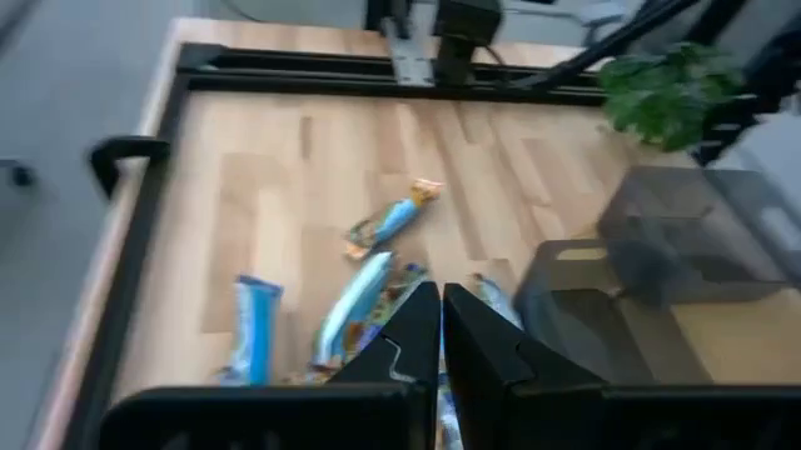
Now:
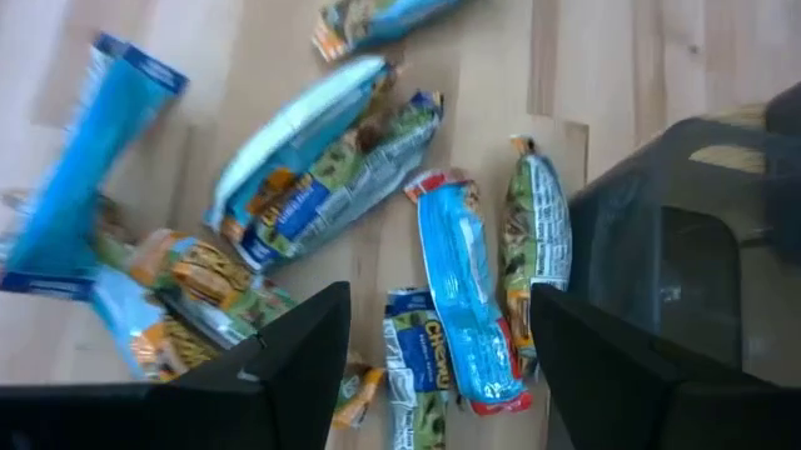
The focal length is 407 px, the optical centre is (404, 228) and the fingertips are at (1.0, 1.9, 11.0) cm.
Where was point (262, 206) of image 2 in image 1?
[347, 344]
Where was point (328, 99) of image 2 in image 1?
[368, 279]
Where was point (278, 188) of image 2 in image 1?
[351, 332]
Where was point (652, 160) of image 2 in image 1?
[537, 265]
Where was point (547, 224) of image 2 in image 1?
[503, 314]
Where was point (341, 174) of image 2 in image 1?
[384, 315]
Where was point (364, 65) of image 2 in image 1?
[380, 257]
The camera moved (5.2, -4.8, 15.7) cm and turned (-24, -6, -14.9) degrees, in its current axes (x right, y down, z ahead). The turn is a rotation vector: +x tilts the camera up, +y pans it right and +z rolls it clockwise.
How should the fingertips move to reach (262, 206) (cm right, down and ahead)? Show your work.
In image 1: (347, 344)
Lens distortion: small
Corrected for the turn = (347, 344) rotated by (24, 6, 14.9) degrees = (386, 159)
Parallax in x = 386 − 262 = 124 px
Pixels from centre = 386 − 404 = -18 px
Depth = (focal length × move right − pixels from centre × move ahead) ÷ parallax = (407 × 5.2 − (-18) × 15.7) ÷ 124 = (2116.4 − (-282.6)) ÷ 124 = 2399 ÷ 124 = 19.3 cm
Right of the camera = (x − centre x) × depth ÷ focal length = (262 − 404) × 19.3 ÷ 407 = -6.7 cm
Down from the camera = (y − centre y) × depth ÷ focal length = (206 − 228) × 19.3 ÷ 407 = -1.0 cm
Offset = (right, down, depth) − fingertips = (-6.7, -1.0, 19.3) − (1.0, 1.9, 11.0) = (-7.7, -2.9, 8.3) cm
Between the fingers? no
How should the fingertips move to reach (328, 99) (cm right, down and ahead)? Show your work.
In image 1: (368, 279)
Lens distortion: small
Corrected for the turn = (368, 279) rotated by (24, 6, 14.9) degrees = (421, 101)
Parallax in x = 421 − 328 = 93 px
Pixels from centre = 421 − 404 = 17 px
Depth = (focal length × move right − pixels from centre × move ahead) ÷ parallax = (407 × 5.2 − 17 × 15.7) ÷ 93 = (2116.4 − 266.9) ÷ 93 = 1849.5 ÷ 93 = 19.9 cm
Right of the camera = (x − centre x) × depth ÷ focal length = (328 − 404) × 19.9 ÷ 407 = -3.7 cm
Down from the camera = (y − centre y) × depth ÷ focal length = (99 − 228) × 19.9 ÷ 407 = -6.3 cm
Offset = (right, down, depth) − fingertips = (-3.7, -6.3, 19.9) − (1.0, 1.9, 11.0) = (-4.7, -8.2, 8.9) cm
Between the fingers? no
